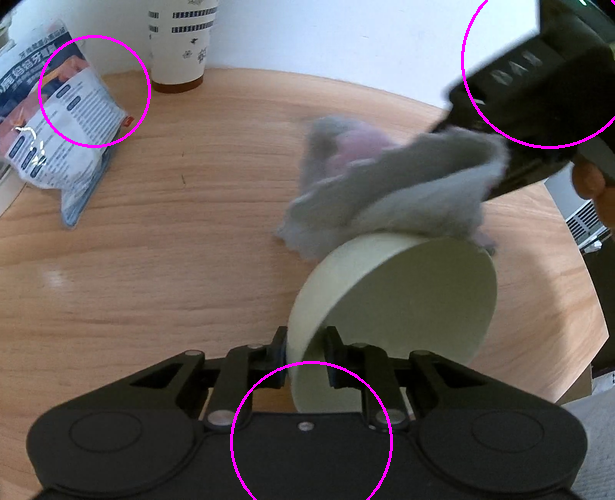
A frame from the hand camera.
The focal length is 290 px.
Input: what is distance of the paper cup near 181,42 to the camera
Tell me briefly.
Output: About 209 mm from the camera.
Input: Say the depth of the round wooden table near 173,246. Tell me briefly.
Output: Estimated at 182 mm.
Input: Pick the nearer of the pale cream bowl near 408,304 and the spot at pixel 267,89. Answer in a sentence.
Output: Pretty sure it's the pale cream bowl near 408,304.
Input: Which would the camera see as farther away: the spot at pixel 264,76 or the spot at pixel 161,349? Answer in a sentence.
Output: The spot at pixel 264,76 is further away.
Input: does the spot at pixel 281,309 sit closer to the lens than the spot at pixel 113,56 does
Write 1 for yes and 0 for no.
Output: 1
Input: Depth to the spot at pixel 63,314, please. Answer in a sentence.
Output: That's 136 mm.
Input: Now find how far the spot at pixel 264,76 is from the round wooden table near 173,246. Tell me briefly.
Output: Somewhere around 278 mm.
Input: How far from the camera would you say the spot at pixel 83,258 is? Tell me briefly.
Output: 157 mm or so.
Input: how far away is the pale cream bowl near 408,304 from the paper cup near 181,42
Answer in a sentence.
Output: It comes to 318 mm.
